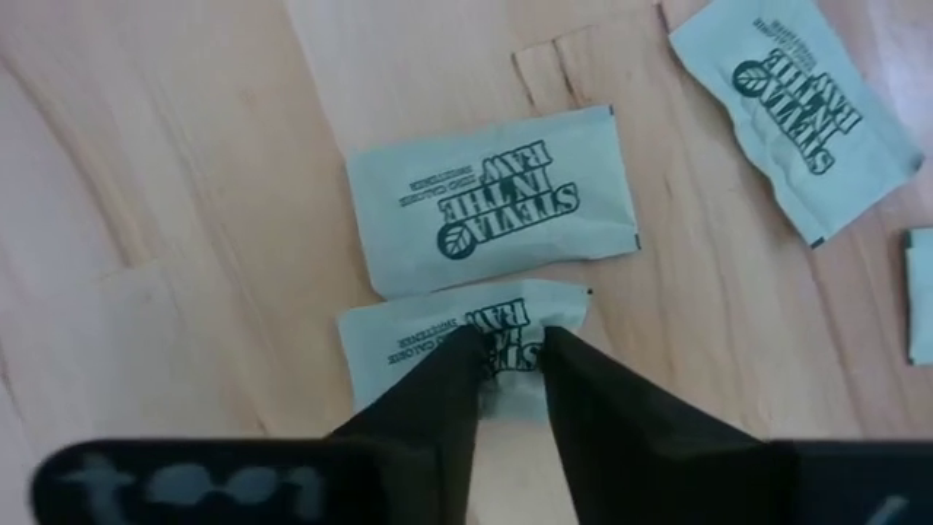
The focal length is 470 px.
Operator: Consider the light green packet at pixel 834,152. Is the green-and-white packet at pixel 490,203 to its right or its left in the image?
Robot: Left.
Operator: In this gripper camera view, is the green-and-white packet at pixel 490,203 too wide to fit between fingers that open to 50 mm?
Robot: No.
